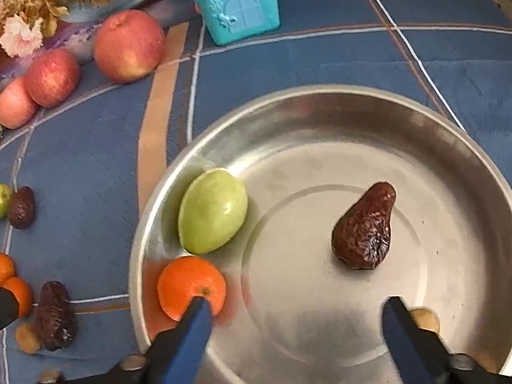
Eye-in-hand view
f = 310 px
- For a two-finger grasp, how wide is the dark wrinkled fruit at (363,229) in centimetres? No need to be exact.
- 3 centimetres.
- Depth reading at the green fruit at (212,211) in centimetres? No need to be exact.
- 16 centimetres.
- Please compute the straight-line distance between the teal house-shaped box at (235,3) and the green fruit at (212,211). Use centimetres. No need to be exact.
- 19 centimetres.
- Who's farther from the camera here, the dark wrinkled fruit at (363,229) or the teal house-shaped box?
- The teal house-shaped box.
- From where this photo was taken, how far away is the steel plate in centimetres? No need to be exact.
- 18 centimetres.
